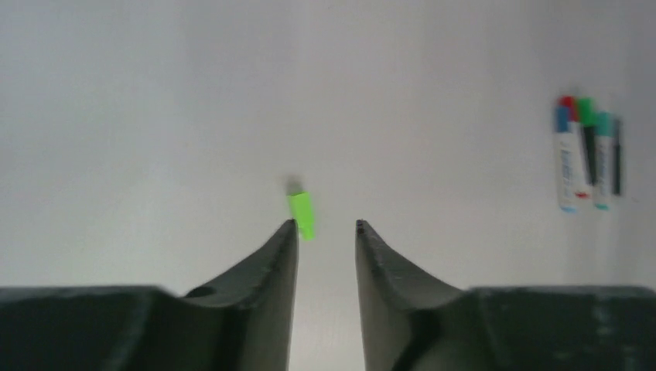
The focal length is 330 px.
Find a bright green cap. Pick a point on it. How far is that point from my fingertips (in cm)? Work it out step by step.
Where the fingertips would meet: at (326, 226), depth ≈ 14.9 cm
Bright green cap: at (299, 200), depth ≈ 24.1 cm
Forward = object depth - fingertip depth = 24.1 - 14.9 = 9.2 cm
Right of the fingertips ≈ -2.0 cm
Down from the fingertips ≈ -0.8 cm
Distance = √(forward² + right² + down²) = √(9.2² + (-2.0)² + (-0.8)²) = 9.4 cm
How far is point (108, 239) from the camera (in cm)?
20.0
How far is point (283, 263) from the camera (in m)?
0.10
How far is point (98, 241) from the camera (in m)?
0.20
